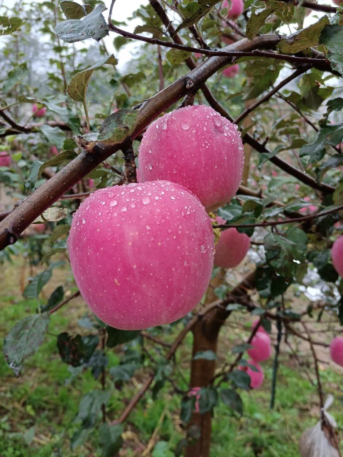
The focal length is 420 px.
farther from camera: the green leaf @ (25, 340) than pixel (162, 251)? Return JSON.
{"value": true}
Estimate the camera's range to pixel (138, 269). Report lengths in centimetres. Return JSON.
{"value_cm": 29.4}
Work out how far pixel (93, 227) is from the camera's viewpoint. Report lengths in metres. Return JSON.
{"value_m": 0.299}
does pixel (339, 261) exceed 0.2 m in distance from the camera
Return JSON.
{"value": true}
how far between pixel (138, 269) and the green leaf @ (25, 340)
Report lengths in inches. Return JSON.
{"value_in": 8.5}
